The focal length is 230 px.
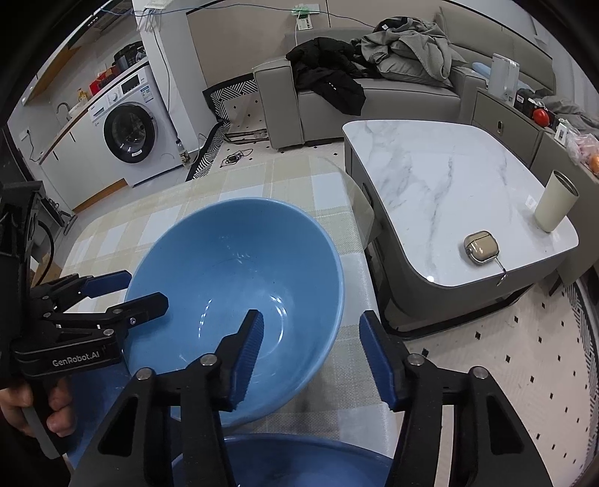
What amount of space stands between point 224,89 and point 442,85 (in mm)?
1766

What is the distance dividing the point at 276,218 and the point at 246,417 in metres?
0.153

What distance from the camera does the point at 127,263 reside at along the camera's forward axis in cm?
31.4

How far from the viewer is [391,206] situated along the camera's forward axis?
428mm

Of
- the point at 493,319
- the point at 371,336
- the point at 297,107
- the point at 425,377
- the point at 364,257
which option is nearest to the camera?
the point at 425,377

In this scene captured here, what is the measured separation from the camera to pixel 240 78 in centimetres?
147.7

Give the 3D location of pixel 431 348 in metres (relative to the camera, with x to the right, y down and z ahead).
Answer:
(0.378, 0.285, 0.600)

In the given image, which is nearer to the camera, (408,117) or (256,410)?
(256,410)

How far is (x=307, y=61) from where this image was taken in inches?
36.85

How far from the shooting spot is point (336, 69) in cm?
101.4

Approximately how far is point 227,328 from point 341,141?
142.9 centimetres

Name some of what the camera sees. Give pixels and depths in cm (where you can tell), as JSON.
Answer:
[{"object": "grey sofa", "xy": [374, 101], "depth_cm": 106.8}, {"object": "marble coffee table", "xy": [431, 180], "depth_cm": 46.6}, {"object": "cream cup", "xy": [554, 206]}, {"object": "darker blue dish", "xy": [300, 461]}, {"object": "light-blue bowl", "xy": [240, 262], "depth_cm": 22.0}, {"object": "washing machine", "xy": [131, 127]}]

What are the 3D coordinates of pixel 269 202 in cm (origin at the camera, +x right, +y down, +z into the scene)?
(-3.4, -4.7, 19.2)

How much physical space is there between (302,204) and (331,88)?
3.609 feet

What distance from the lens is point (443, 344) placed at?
0.599m

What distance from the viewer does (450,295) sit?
13.41 inches

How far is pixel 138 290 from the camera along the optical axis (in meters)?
0.159
